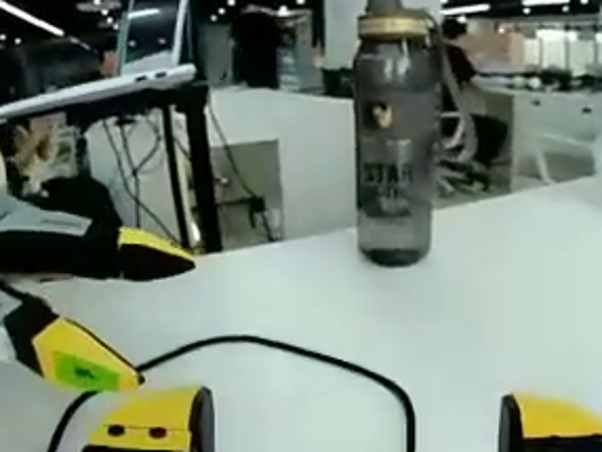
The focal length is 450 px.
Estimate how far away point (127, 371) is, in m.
0.151
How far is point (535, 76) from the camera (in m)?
3.117
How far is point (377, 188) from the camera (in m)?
0.376
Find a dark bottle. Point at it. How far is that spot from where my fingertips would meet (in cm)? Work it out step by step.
Where the fingertips would meet: at (402, 363), depth ≈ 12.8 cm
Dark bottle: at (396, 70), depth ≈ 35.7 cm
Ahead = object depth - fingertip depth = 35.7 - 12.8 = 22.9 cm
Right of the fingertips ≈ 1.4 cm
Down from the fingertips ≈ -14.7 cm
Total distance = √(ahead² + right² + down²) = √(22.9² + 1.4² + (-14.7)²) = 27.2 cm
